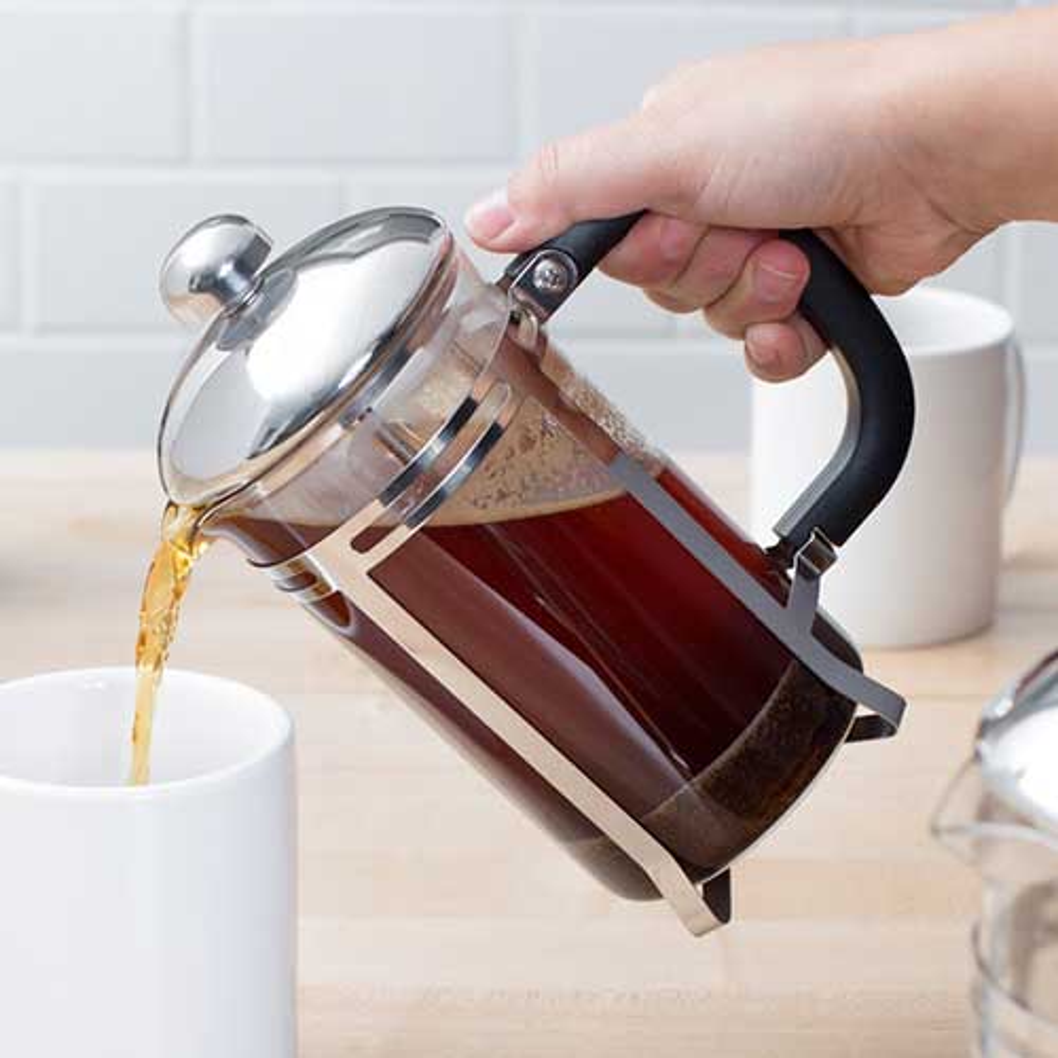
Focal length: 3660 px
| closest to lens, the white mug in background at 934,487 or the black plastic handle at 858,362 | the black plastic handle |
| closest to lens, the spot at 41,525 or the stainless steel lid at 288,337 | the stainless steel lid at 288,337 |
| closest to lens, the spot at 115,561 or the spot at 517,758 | the spot at 517,758 |
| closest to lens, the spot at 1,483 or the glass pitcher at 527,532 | the glass pitcher at 527,532 |
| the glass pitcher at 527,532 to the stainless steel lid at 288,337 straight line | 7.9cm |
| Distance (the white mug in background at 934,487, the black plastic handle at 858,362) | 21.1cm |
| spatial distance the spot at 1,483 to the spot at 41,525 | 5.7cm |
